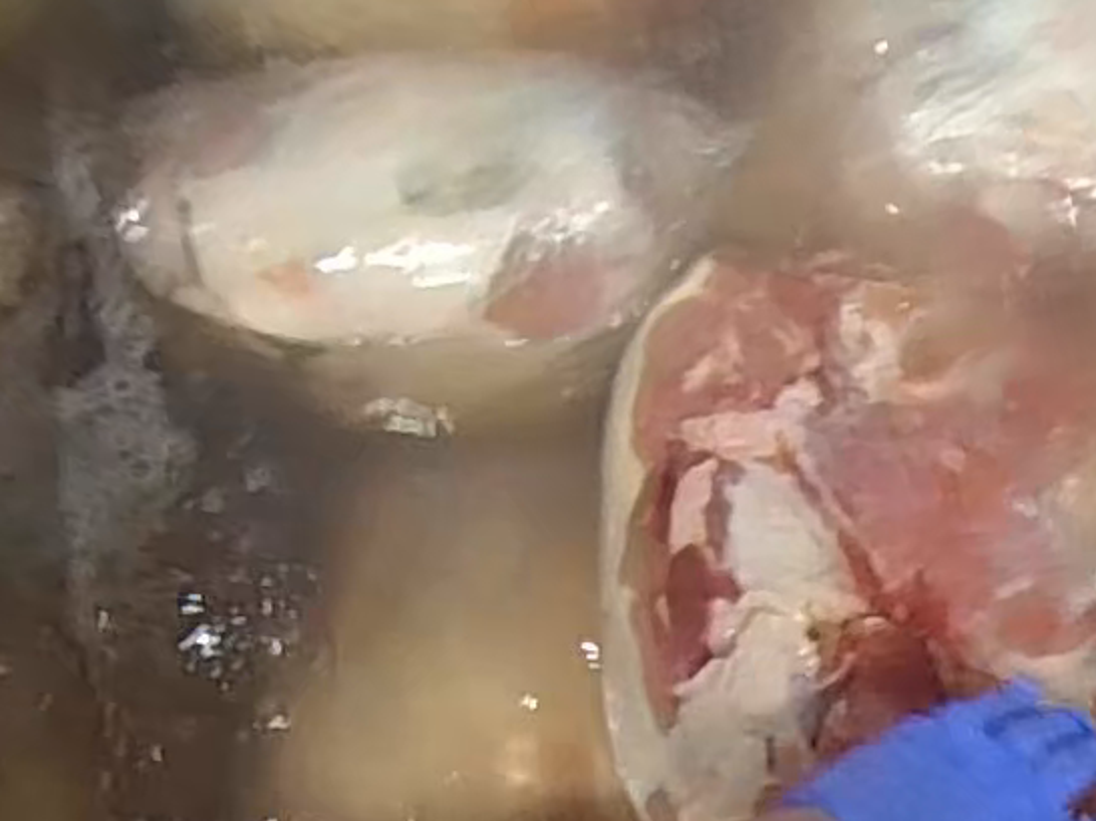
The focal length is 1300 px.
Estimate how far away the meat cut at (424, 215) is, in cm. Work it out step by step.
Opposite edges: (127, 195), (705, 195)
True size ≈ 29.6 cm
Size in the image = 705 − 127 = 578 px
Depth = focal length × true size ÷ size in the image = 1300 × 29.6 ÷ 578 = 66.6 cm
